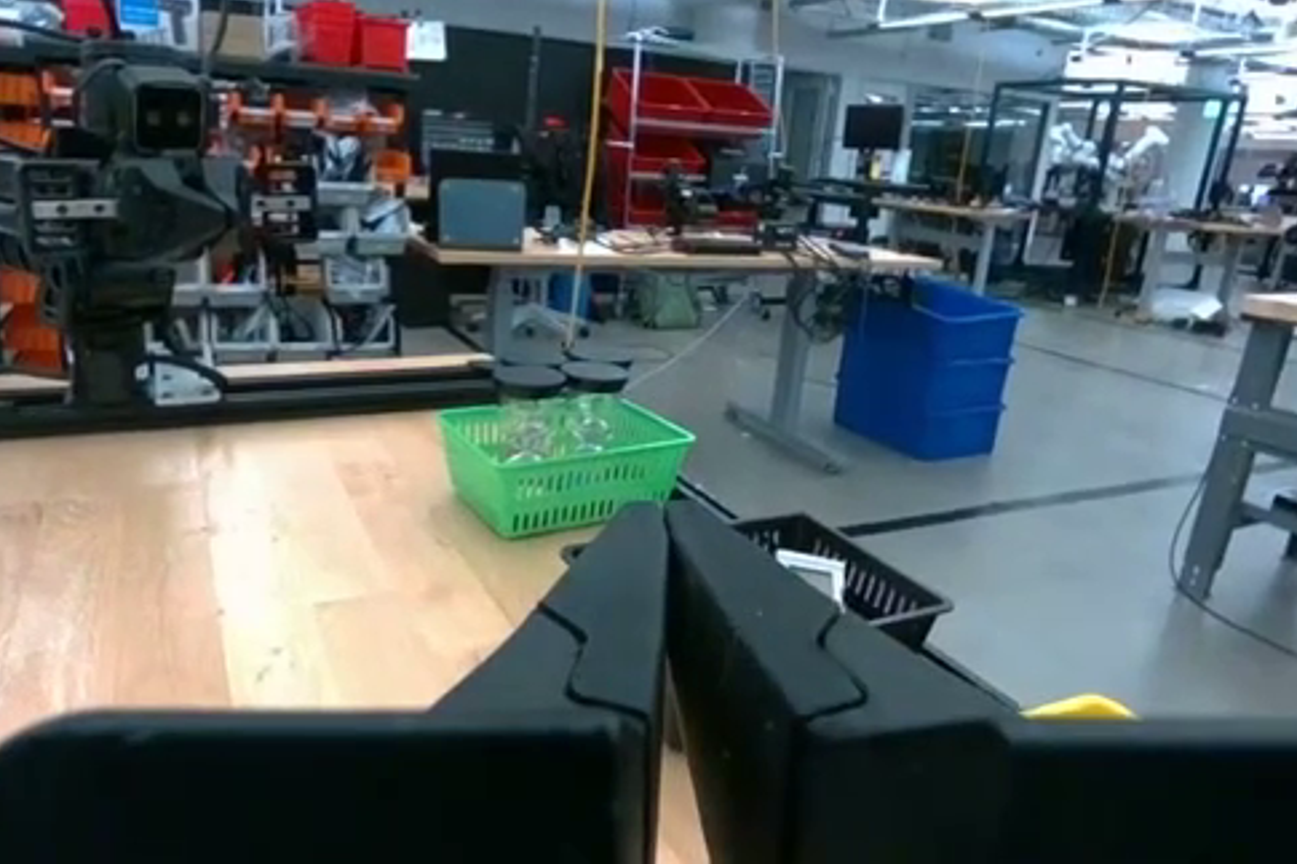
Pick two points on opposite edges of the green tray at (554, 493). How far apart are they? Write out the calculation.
Actual size ≈ 15.8 cm
Opposite edges: (450, 474), (680, 461)
Apparent size = sqrt((680 - 450)^2 + (474 - 461)^2) = 230 px
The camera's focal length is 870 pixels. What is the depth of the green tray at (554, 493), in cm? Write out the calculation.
Depth = focal length * actual size / apparent size = 870 * 15.8 / 230 = 59.8 cm
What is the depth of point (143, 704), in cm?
38.0
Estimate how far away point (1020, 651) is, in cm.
201.3
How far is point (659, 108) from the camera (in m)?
4.829
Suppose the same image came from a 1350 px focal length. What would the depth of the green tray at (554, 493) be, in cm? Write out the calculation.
Depth = focal length * actual size / apparent size = 1350 * 15.8 / 230 = 92.7 cm
